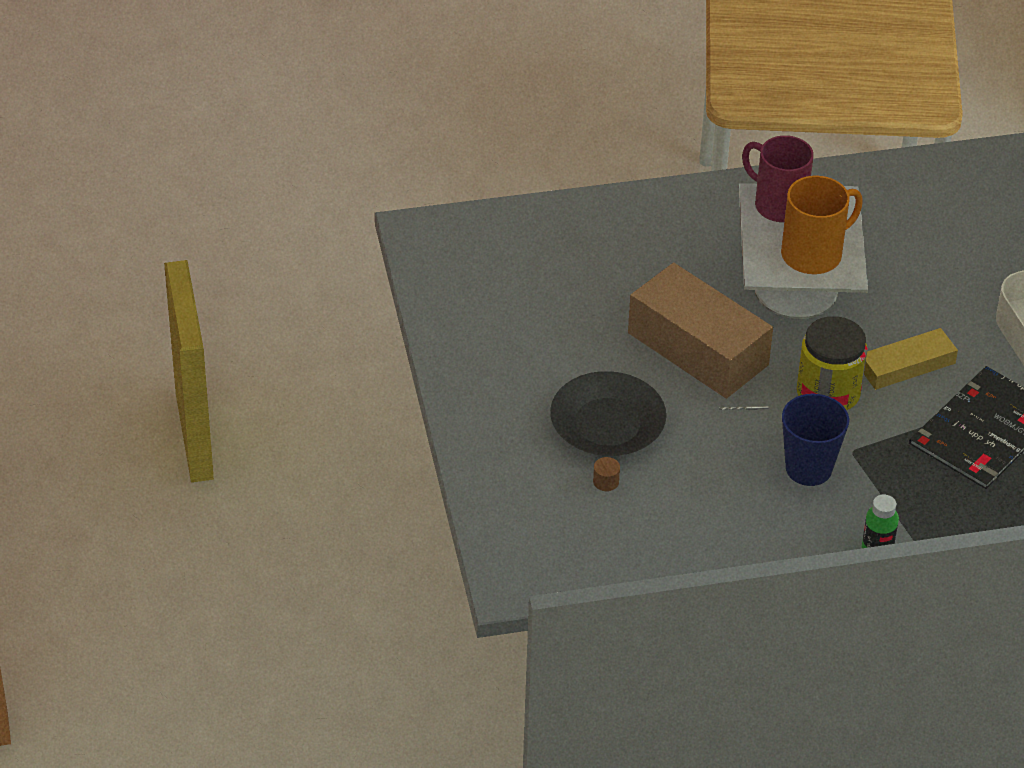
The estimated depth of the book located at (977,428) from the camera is 4.1 m.
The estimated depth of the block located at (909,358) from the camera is 4.2 m.
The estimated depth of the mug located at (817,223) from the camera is 4.1 m.
